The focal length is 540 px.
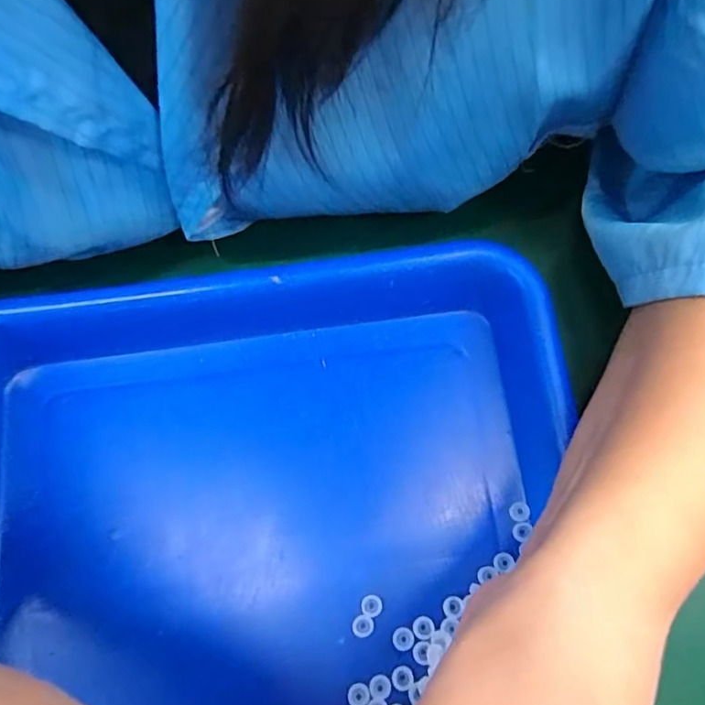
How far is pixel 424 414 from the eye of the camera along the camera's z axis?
0.228m

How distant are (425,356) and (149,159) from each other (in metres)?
0.127

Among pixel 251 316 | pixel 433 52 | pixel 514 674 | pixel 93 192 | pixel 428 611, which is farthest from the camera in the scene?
pixel 251 316

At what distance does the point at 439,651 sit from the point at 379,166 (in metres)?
0.179

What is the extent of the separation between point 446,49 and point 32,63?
12.0 centimetres

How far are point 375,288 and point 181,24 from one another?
111mm

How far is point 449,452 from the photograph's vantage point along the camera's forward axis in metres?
0.221

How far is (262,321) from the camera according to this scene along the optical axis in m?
0.245

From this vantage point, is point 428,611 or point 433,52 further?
point 428,611

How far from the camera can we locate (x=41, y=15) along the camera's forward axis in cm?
17.0

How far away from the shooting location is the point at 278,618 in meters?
0.206

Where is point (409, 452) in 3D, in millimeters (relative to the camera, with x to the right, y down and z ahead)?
(25, 44, 225)

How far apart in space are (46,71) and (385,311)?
137 mm

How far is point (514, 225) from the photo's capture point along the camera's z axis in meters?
0.269

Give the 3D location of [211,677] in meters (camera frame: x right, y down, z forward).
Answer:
(-0.053, 0.125, 0.197)

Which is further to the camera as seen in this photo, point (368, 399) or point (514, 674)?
point (368, 399)

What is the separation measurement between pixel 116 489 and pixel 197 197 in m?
0.125

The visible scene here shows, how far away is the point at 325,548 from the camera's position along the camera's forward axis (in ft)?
0.706

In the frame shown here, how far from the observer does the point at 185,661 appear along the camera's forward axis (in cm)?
20.0

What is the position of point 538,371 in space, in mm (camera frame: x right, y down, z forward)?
(72, 9, 206)

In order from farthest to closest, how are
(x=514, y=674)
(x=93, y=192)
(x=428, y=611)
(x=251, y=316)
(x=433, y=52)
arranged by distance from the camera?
1. (x=251, y=316)
2. (x=93, y=192)
3. (x=428, y=611)
4. (x=433, y=52)
5. (x=514, y=674)

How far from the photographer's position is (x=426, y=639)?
0.189 meters
